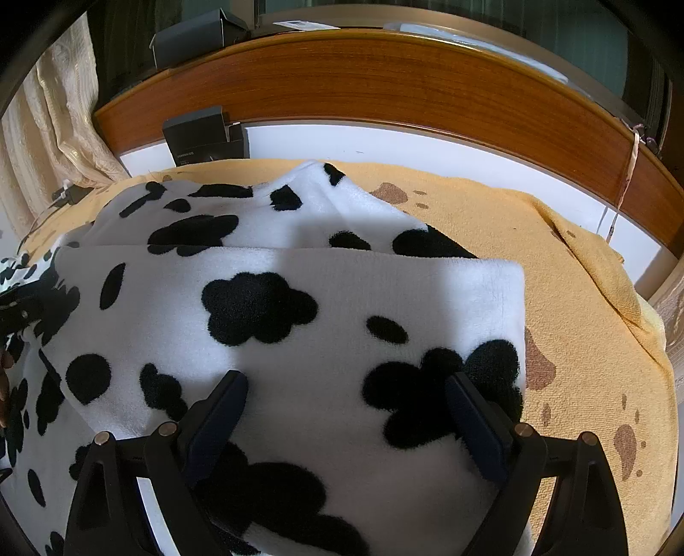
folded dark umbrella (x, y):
no folded dark umbrella in view
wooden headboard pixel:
<385, 86>
